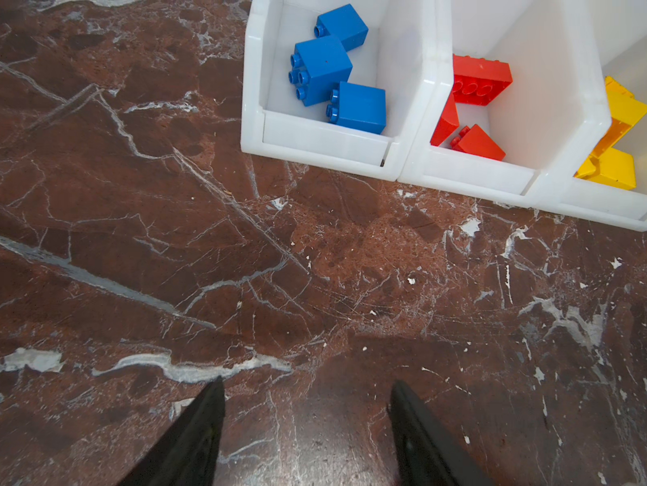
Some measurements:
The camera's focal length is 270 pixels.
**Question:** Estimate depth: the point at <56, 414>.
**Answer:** ~156 mm

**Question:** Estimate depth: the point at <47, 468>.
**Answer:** ~150 mm

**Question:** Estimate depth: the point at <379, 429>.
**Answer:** ~198 mm

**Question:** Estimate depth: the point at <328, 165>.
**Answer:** ~205 mm

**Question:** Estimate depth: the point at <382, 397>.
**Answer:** ~203 mm

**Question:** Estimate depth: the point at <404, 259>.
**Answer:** ~233 mm

